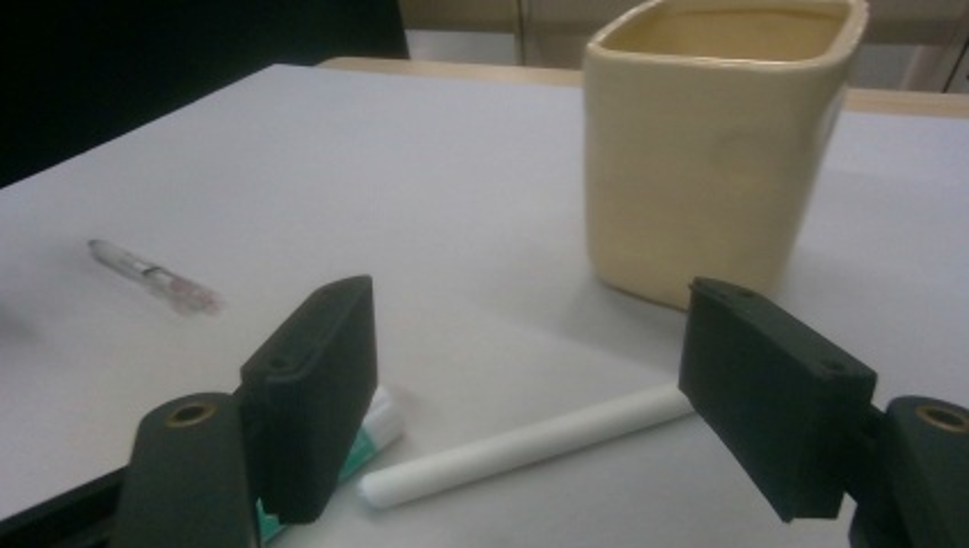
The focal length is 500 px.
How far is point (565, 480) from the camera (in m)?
0.172
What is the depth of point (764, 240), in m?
0.184
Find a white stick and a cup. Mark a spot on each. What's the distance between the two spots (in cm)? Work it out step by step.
White stick: at (531, 444), depth ≈ 17.5 cm
Cup: at (714, 142), depth ≈ 16.7 cm
Gap in the image plane ≈ 12.1 cm
Depth gap = 17.5 - 16.7 = 0.8 cm
Straight-line distance = sqrt(gap in the image plane^2 + depth gap^2) = sqrt(12.1^2 + 0.8^2) = 12.1 cm
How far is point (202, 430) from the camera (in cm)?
6.1
